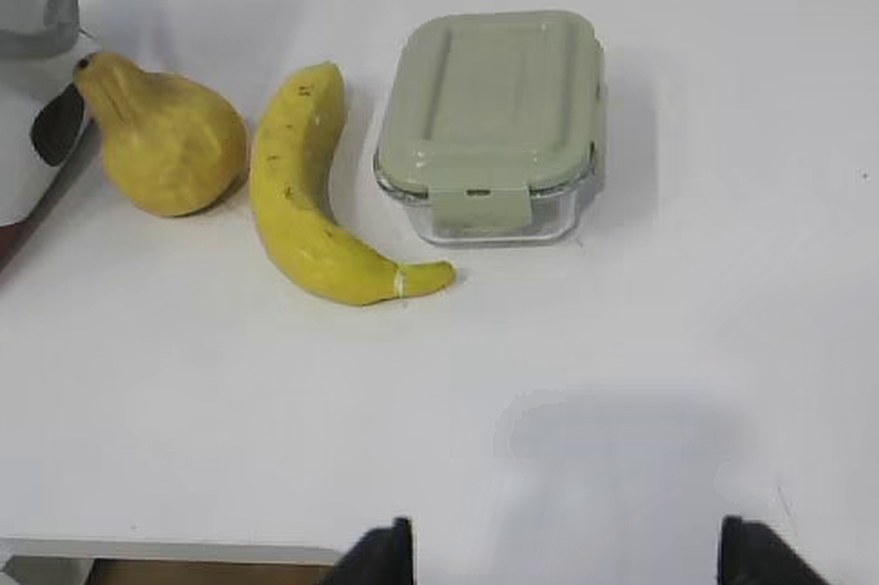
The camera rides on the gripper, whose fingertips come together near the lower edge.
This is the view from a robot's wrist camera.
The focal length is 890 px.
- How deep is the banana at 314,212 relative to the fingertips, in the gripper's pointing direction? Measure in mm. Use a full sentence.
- Along the tool axis, the banana at 314,212 sits beyond the tool tip by 331 mm.
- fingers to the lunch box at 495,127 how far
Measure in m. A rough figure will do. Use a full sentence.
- The Euclidean distance from the gripper fingertips to the lunch box at 495,127 is 0.33 m.
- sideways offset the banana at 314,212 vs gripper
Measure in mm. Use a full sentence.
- The side-to-side move that centers the gripper on the banana at 314,212 is 112 mm left.
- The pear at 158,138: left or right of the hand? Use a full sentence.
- Relative to my fingers, the pear at 158,138 is on my left.
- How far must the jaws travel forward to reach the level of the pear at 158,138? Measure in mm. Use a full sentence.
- Projected onto the approach axis, the distance from the fingertips to the pear at 158,138 comes to 364 mm.
